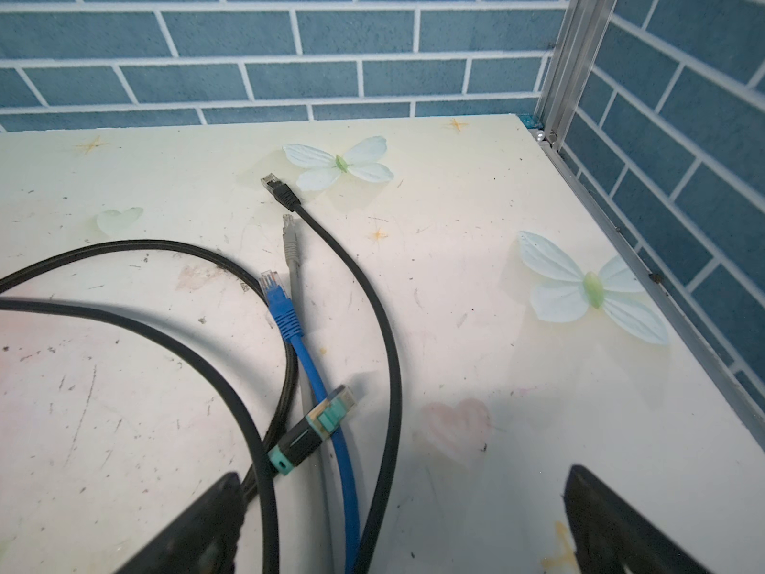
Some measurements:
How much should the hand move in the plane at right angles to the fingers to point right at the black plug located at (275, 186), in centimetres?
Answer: left by 10.2, up by 4.5
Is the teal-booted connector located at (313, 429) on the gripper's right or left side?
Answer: left
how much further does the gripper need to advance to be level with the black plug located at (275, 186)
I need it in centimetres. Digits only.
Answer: 22.5
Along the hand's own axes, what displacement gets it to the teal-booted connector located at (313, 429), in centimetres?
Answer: left by 3.8, down by 2.8, forward by 4.6
